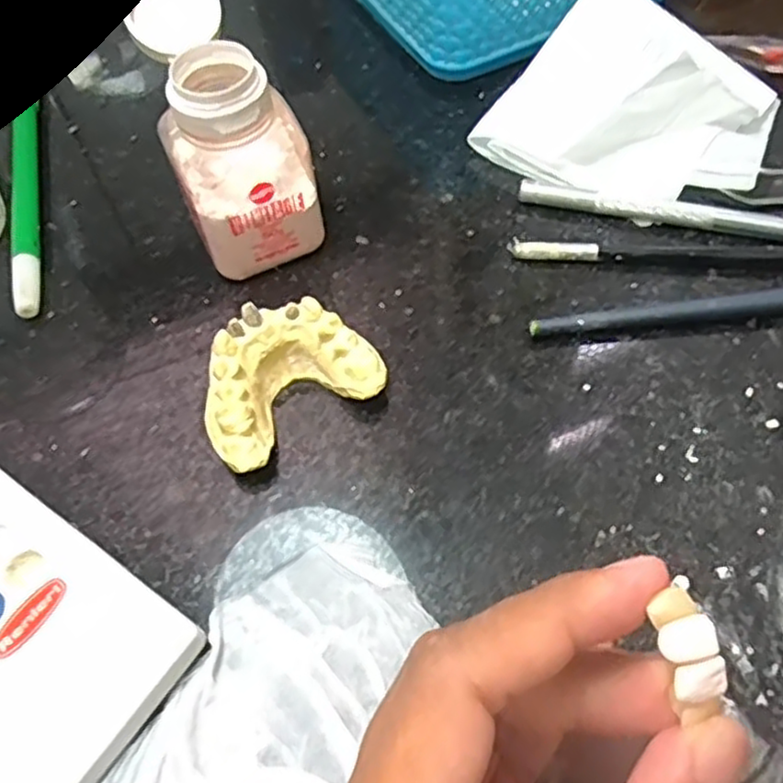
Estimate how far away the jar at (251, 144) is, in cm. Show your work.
Endpoints: (194, 46), (284, 263)
Physical span ≈ 7.6 cm
Span in the image = √((284 - 194)² + (263 - 46)²) = 235 px
Focal length ≈ 710 px
Depth = focal length · physical span / span in the image = 710 · 7.6 / 235 = 23.0 cm
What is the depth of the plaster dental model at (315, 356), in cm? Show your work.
Endpoints: (209, 442), (369, 341)
Physical span ≈ 5.7 cm
Span in the image = √((369 - 209)² + (442 - 341)²) = 189 px
Depth = focal length · physical span / span in the image = 710 · 5.7 / 189 = 21.4 cm
